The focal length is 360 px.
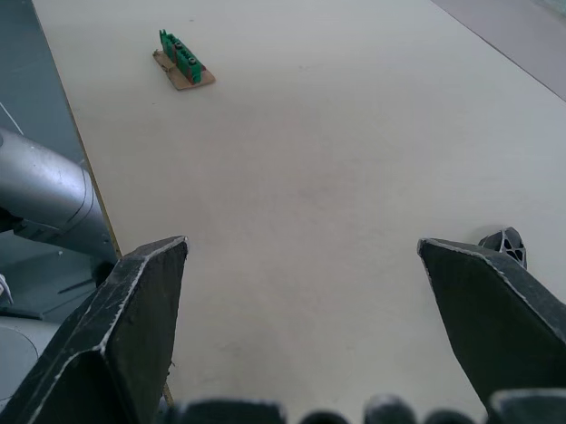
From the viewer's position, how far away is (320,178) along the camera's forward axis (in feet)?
0.74

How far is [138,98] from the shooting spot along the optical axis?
0.24m

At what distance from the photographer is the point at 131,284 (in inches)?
2.70

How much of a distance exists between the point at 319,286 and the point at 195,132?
0.417ft

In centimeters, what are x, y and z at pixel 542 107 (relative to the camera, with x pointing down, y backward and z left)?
(-9.3, -31.2, -23.2)

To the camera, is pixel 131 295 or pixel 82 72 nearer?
pixel 131 295

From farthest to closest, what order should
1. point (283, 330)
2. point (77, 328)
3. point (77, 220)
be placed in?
1. point (77, 220)
2. point (283, 330)
3. point (77, 328)

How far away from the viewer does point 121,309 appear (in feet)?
0.21

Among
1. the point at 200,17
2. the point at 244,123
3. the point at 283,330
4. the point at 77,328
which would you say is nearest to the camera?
the point at 77,328

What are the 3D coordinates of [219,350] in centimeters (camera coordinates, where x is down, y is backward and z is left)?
(6.1, -15.7, 2.8)

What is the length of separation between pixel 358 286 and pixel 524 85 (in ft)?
0.93

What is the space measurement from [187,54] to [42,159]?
8.85 inches

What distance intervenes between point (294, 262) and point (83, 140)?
0.15 m

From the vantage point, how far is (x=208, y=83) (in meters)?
0.26

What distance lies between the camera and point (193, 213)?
0.20m

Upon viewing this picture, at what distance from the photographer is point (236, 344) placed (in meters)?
0.16

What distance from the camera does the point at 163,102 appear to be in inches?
9.55

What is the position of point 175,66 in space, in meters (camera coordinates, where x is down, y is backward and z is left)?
(-0.109, -0.263, 0.080)

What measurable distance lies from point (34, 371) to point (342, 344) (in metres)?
0.14

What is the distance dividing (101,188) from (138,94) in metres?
0.08

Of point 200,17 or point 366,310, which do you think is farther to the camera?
point 200,17

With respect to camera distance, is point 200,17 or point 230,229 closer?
point 230,229

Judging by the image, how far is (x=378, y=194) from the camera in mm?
225
